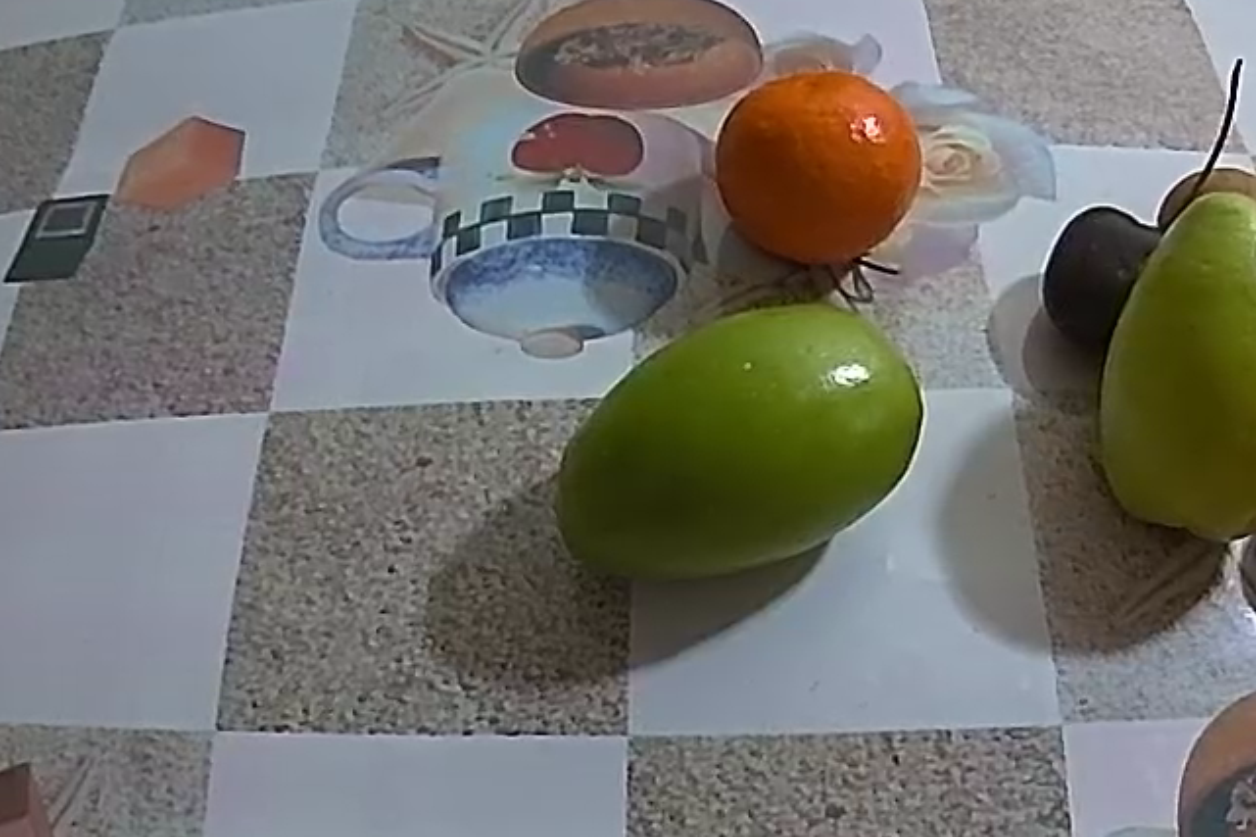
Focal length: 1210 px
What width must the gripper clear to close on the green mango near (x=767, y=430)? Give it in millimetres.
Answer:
35 millimetres
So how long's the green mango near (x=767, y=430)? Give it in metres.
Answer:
0.055 metres
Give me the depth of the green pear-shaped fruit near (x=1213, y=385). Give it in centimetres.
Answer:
15.5 centimetres
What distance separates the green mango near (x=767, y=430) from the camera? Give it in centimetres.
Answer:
16.5 centimetres
